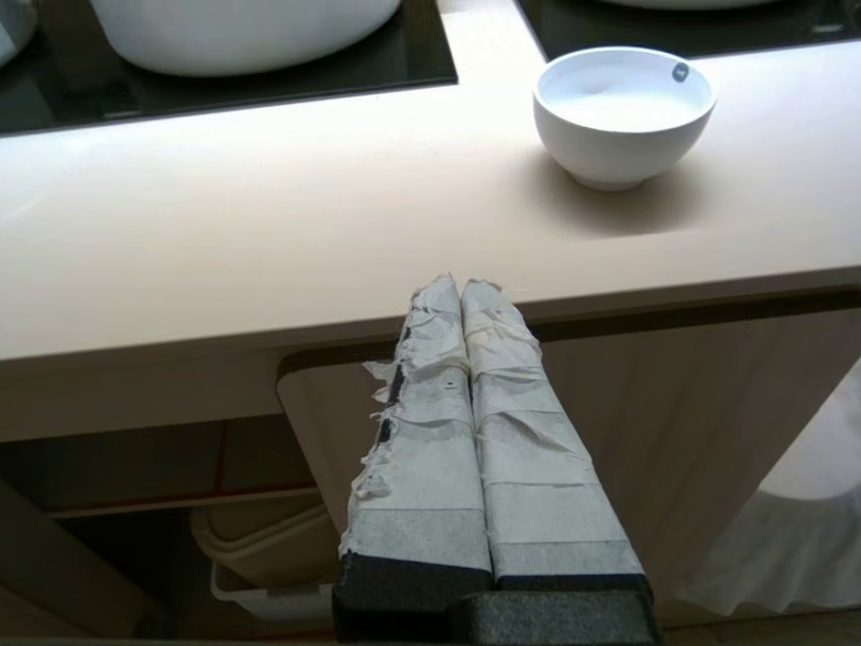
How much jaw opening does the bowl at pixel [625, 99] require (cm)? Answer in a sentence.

From the image, the width of the bowl at pixel [625, 99] is estimated at 10.1 cm.

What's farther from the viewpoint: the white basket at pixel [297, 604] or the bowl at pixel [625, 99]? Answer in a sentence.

Of the two, the white basket at pixel [297, 604] and the bowl at pixel [625, 99], the farther is the white basket.

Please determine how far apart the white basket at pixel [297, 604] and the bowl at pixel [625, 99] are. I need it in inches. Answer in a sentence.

The straight-line distance between the white basket at pixel [297, 604] and the bowl at pixel [625, 99] is 32.7 in.

